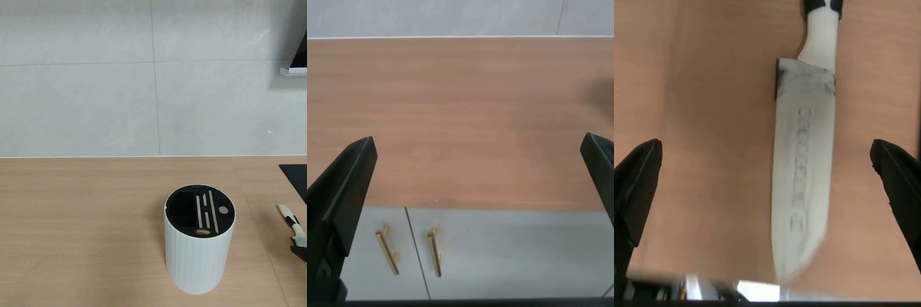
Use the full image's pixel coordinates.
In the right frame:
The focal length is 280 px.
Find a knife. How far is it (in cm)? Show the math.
Position in the image: (804, 171)
Edges: (774, 140), (832, 143)
Apparent size = √((832 − 774)² + (143 − 140)²) = 58 px
Physical size ≈ 4.7 cm
Depth = focal length × physical size ÷ apparent size = 280 × 4.7 ÷ 58 = 22.7 cm
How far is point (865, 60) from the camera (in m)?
0.248
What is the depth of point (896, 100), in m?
0.245
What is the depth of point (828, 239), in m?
0.230
